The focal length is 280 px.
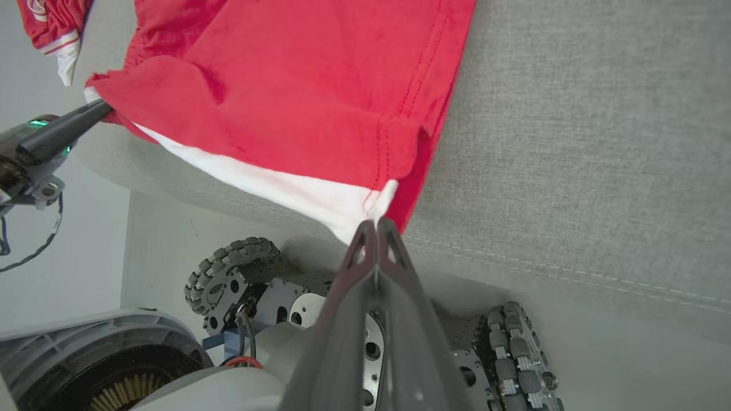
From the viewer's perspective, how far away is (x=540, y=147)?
132mm

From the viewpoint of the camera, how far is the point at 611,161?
12.0cm

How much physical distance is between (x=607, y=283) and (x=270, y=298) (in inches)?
28.36

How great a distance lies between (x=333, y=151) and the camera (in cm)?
13.8

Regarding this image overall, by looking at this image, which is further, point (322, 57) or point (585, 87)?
point (322, 57)

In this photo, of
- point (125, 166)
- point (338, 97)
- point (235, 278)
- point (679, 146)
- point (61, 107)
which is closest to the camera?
point (679, 146)

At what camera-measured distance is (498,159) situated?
14.0cm

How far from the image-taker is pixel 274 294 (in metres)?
0.712

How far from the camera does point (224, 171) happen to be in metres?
0.165

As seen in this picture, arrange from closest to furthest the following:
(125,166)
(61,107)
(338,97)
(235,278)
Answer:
(338,97), (125,166), (61,107), (235,278)

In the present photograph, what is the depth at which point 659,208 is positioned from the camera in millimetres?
113

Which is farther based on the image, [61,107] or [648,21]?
[61,107]

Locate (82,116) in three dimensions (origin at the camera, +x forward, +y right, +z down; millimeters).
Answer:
(233, -244, -76)

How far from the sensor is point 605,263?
12.4 centimetres

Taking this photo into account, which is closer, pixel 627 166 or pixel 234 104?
pixel 627 166

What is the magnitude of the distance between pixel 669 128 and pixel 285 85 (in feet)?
0.614

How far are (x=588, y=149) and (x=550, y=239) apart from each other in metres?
0.044

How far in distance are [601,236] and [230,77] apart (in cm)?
23.6

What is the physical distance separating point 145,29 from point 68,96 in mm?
275

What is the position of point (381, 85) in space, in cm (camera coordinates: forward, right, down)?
(15.2, 0.9, -6.5)

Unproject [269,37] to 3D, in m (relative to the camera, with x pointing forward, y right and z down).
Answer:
(0.183, -0.062, -0.110)

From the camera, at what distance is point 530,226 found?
0.449 feet
